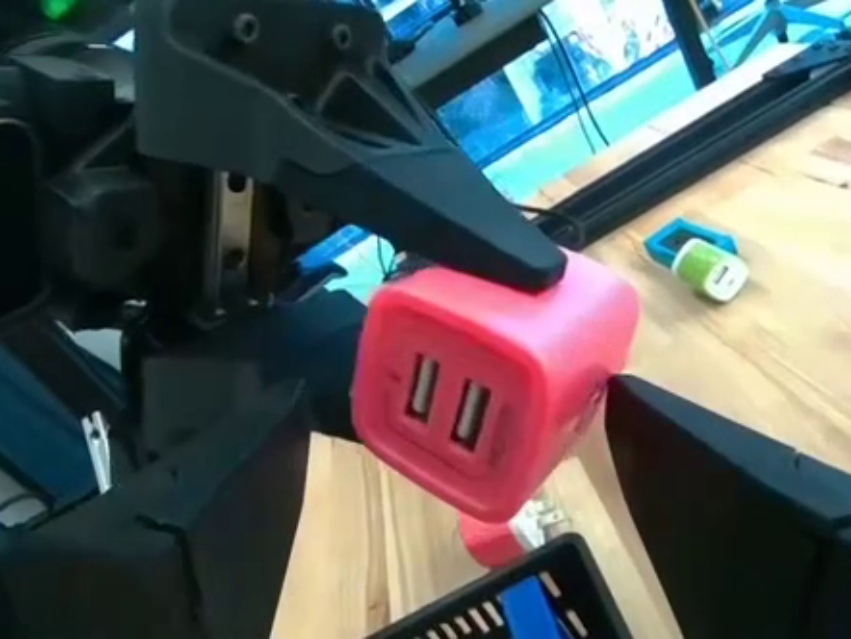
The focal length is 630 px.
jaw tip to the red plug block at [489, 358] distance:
26 millimeters
